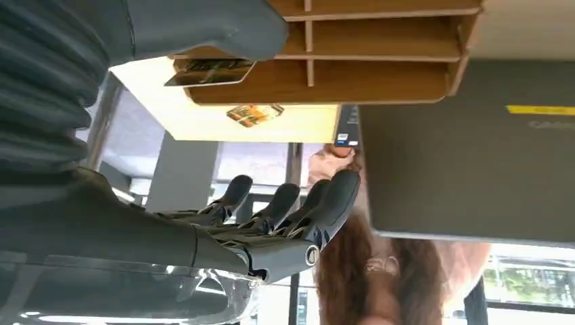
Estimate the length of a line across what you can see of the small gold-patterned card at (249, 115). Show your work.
True size ≈ 9.6 cm
Opposite edges: (228, 117), (281, 114)
Apparent size = √((281 − 228)² + (117 − 114)²) = 53 px
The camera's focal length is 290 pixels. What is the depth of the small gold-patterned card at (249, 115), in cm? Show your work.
Depth = focal length × true size / apparent size = 290 × 9.6 / 53 = 52.5 cm
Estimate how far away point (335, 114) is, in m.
0.505
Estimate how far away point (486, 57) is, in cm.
34.3
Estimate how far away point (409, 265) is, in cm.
64.9
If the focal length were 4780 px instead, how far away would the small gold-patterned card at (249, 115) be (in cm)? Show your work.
Depth = focal length × true size / apparent size = 4780 × 9.6 / 53 = 865.8 cm
